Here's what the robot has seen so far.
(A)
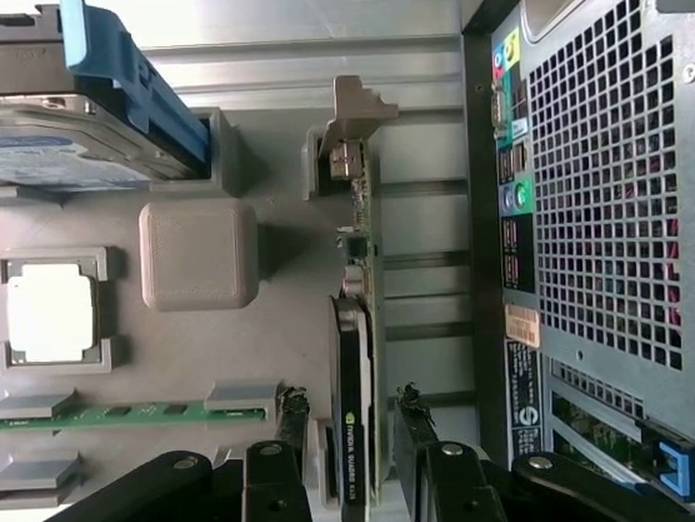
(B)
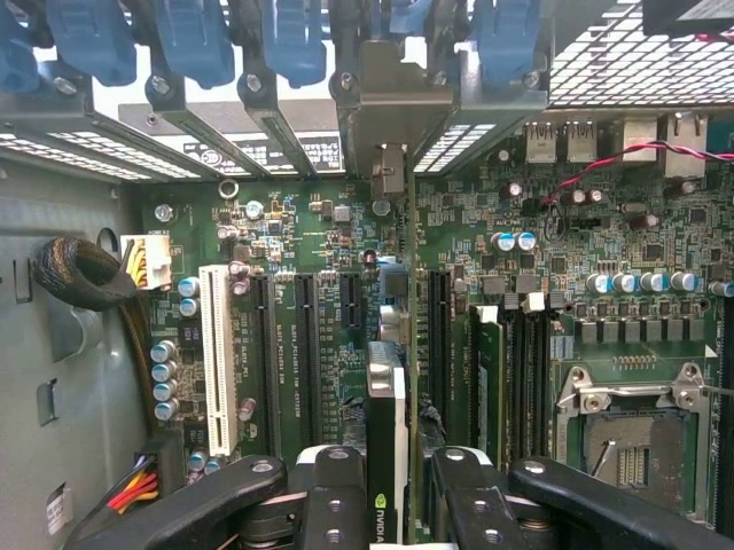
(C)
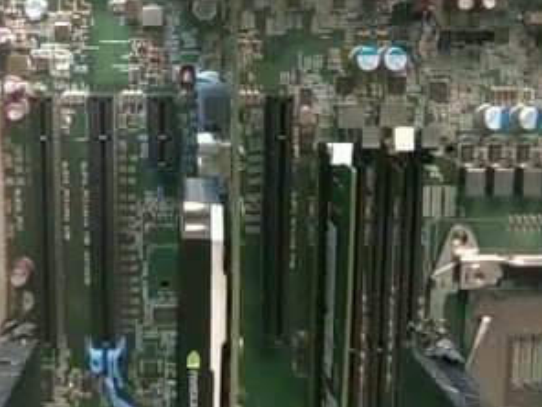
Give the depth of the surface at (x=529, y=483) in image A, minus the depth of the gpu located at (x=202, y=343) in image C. -10.0 centimetres.
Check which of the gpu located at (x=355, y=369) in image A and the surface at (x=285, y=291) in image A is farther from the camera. The surface at (x=285, y=291) in image A.
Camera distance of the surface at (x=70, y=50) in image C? 24.1 centimetres.
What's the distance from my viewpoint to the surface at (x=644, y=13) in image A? 14.5 centimetres.
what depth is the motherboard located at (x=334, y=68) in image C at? 25.5 centimetres.
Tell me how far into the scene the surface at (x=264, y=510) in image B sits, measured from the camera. 9.0 centimetres.
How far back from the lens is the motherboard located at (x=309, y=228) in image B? 20.9 centimetres.
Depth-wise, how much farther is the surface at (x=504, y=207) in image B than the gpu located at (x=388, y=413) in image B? 8.4 centimetres.
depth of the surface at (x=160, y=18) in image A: 26.4 centimetres.
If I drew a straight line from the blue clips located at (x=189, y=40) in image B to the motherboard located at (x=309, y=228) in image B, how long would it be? 12.7 centimetres.
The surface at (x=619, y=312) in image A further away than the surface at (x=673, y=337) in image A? Yes.
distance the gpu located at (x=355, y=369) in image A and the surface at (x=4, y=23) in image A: 15.3 centimetres.
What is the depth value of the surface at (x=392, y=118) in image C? 25.7 centimetres.
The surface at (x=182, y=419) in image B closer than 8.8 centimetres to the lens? No.
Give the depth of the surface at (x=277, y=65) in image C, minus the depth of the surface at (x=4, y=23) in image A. 14.0 centimetres.
